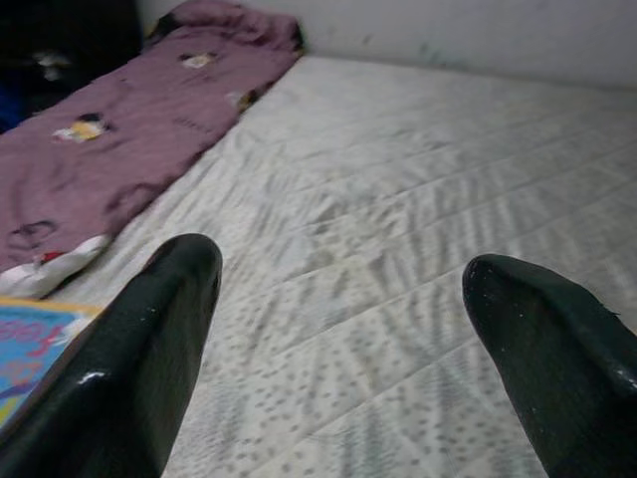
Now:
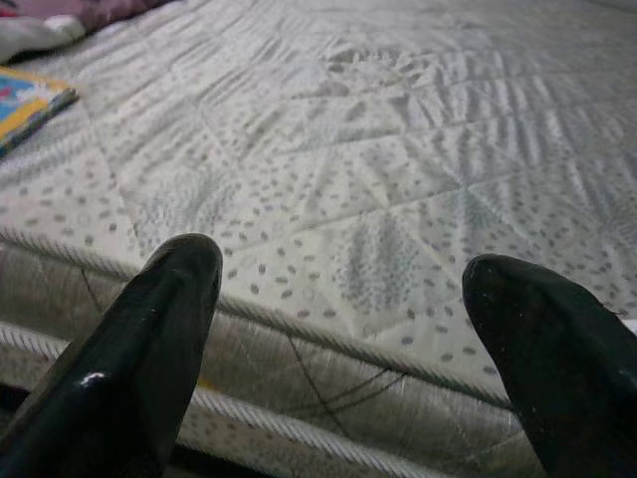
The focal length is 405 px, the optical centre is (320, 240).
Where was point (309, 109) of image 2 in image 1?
[299, 291]
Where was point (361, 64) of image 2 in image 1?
[343, 219]
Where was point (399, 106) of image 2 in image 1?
[377, 270]
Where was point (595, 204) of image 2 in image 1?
hidden
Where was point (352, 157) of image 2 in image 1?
[339, 344]
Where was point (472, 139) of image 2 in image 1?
[442, 297]
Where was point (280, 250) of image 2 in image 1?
[284, 467]
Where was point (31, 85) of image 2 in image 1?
[73, 317]
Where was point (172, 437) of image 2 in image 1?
on the gripper
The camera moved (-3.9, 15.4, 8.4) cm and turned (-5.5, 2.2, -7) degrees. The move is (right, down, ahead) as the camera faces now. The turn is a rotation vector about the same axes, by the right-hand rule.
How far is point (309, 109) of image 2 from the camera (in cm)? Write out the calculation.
Same point in image 1: (299, 291)
Lens distortion: small
Corrected for the turn = (299, 291) rotated by (5.5, -2.2, 7) degrees = (280, 248)
Parallax in y = 248 - 109 = 139 px
Pixels from centre = 248 - 240 = 8 px
Depth = (focal length · move down - pixels from centre · move ahead) / parallax = (405 · 15.4 - 8 · 8.4) / 139 = (6237 - 67.2) / 139 = 6169.8 / 139 = 44.4 cm
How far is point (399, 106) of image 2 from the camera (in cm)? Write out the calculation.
Same point in image 1: (377, 270)
Lens distortion: small
Corrected for the turn = (377, 270) rotated by (5.5, -2.2, 7) degrees = (359, 237)
Parallax in y = 237 - 106 = 131 px
Pixels from centre = 237 - 240 = -3 px
Depth = (focal length · move down - pixels from centre · move ahead) / parallax = (405 · 15.4 - (-3) · 8.4) / 131 = (6237 - (-25.2)) / 131 = 6262.2 / 131 = 47.8 cm
